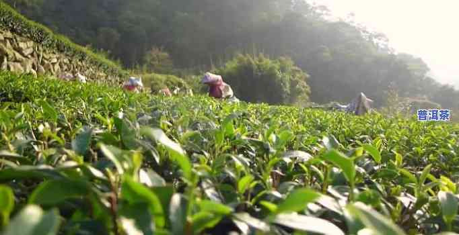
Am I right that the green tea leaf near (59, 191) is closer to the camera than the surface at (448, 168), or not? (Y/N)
Y
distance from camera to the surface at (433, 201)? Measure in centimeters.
~50.3 centimeters
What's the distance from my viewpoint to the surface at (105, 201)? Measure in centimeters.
~47.5 centimeters
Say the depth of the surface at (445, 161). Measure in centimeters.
~57.1 centimeters
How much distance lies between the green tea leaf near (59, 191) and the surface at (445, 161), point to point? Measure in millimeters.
~496 millimeters
